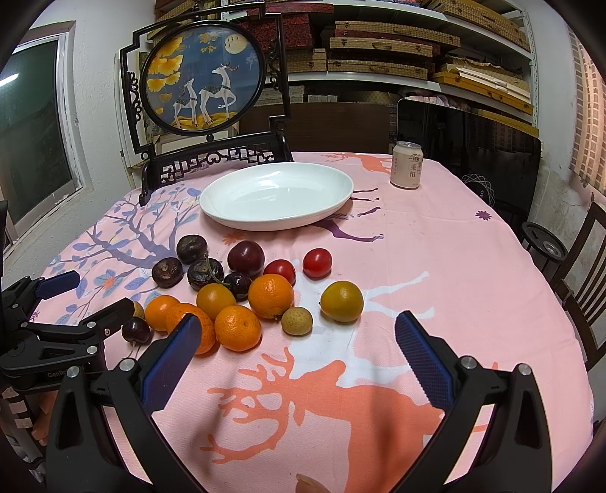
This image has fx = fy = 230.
farthest of the spot at x=422, y=375 and the spot at x=349, y=328 - the spot at x=349, y=328
the greenish tinge at pixel x=341, y=301 observed depth - 18.6 centimetres
the spot at x=299, y=448 distance from lens - 11.2 centimetres
